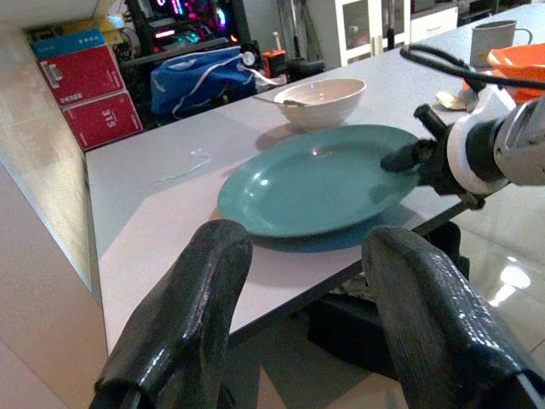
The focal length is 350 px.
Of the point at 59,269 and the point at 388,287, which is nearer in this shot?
the point at 388,287

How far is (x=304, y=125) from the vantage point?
0.555 meters

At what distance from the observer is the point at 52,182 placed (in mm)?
389

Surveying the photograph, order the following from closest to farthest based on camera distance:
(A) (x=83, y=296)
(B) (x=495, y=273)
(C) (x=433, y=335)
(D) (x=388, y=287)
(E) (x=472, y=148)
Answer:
(C) (x=433, y=335)
(D) (x=388, y=287)
(E) (x=472, y=148)
(A) (x=83, y=296)
(B) (x=495, y=273)

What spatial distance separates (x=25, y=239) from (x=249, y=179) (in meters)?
0.234

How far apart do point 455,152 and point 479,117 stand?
0.123 ft

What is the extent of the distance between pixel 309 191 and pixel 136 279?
0.667ft

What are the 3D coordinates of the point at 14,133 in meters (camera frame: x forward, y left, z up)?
(0.323, 0.245, 0.066)

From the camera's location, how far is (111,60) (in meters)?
0.784

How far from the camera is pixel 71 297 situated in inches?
12.94

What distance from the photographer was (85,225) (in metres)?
0.463

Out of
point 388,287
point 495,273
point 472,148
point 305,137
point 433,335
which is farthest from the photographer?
point 495,273

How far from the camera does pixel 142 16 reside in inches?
41.30

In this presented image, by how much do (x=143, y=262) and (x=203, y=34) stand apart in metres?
1.031

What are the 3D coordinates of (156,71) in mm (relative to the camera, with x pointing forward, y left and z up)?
(898, 311, 344)

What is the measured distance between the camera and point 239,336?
263mm

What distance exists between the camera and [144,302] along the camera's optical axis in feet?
0.220

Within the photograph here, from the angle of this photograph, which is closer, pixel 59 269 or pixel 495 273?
pixel 59 269

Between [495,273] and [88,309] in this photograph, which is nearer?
[88,309]

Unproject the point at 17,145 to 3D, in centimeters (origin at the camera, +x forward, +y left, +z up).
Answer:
(31.5, 23.6, 5.3)

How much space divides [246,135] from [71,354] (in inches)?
16.43

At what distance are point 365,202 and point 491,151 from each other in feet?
0.411

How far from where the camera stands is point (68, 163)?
0.556 m
